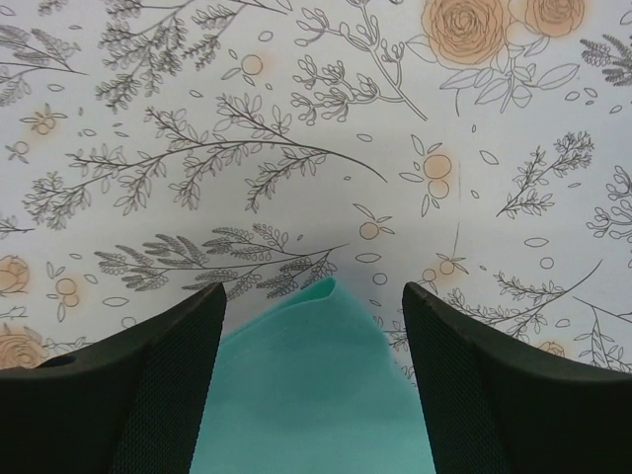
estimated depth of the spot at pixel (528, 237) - 18cm.
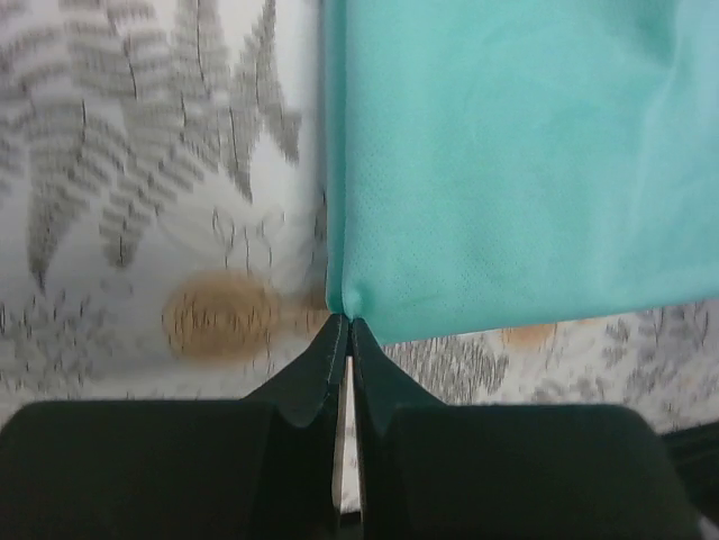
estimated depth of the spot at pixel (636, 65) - 16cm.
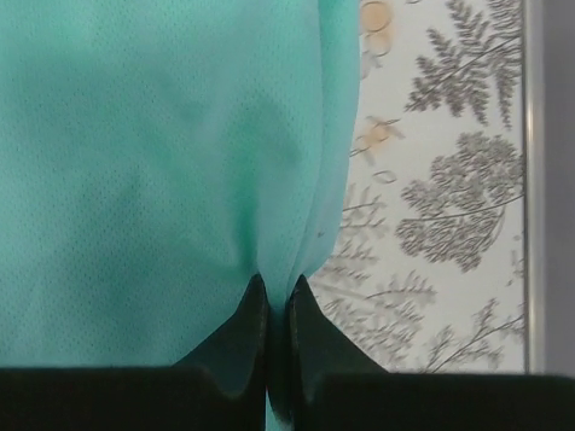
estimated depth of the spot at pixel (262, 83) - 14cm.
